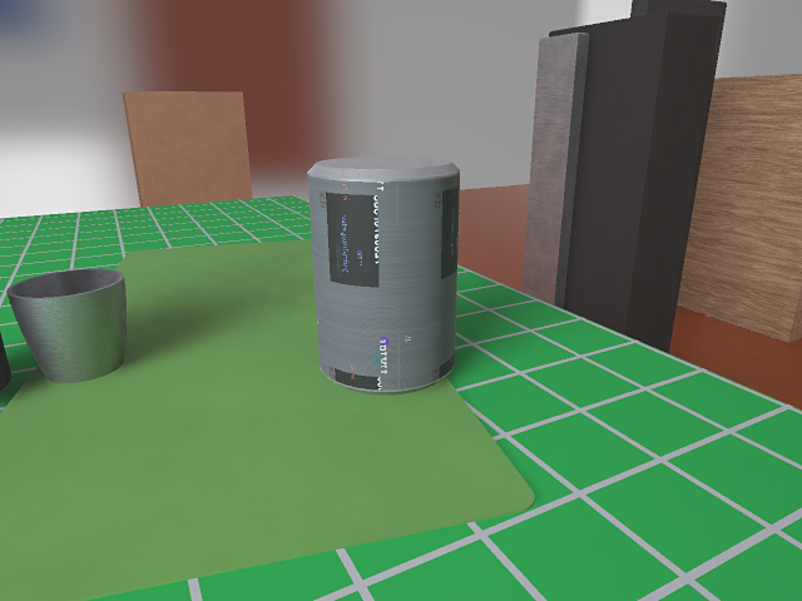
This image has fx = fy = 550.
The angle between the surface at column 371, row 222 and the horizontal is 90 degrees.
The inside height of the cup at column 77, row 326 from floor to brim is 2 inches.
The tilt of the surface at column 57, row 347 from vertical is 10 degrees.
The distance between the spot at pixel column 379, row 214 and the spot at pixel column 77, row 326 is 6 inches.
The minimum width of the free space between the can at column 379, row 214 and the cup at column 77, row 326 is 4 inches.
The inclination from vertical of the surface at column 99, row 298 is 2 degrees.
